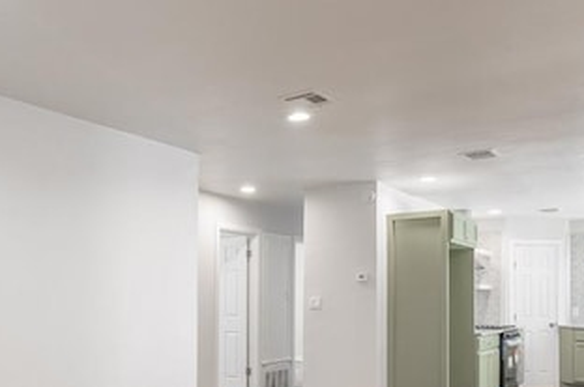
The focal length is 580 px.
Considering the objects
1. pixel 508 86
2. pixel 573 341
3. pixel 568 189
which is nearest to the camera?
pixel 508 86

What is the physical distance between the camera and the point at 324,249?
6569mm

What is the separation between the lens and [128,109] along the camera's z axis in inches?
152

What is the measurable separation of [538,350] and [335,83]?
7.21m

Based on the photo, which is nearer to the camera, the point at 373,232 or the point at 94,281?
the point at 94,281

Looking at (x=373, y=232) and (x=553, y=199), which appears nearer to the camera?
(x=373, y=232)

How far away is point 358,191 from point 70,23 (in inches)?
169

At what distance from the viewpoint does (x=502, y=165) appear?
19.0ft

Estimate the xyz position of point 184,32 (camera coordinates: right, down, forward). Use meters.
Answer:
(-0.52, -0.74, 2.81)

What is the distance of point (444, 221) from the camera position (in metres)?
6.27

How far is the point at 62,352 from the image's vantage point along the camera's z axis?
12.0 ft

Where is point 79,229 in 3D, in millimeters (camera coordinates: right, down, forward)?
(-1506, 245, 3933)

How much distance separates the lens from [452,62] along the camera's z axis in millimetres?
3317

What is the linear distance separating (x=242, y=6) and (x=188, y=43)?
1.49ft

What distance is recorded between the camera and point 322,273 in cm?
654

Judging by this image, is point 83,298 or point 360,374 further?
point 360,374

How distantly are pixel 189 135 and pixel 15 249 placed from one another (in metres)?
1.63

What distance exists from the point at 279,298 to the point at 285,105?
449 cm

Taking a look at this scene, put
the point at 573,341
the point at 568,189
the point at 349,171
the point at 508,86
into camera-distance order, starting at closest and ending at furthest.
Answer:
the point at 508,86, the point at 349,171, the point at 568,189, the point at 573,341

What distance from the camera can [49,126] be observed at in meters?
3.80

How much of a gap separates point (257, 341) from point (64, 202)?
4155 millimetres

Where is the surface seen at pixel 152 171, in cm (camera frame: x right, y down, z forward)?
(-113, -18, 462)

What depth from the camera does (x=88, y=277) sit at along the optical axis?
3957 mm
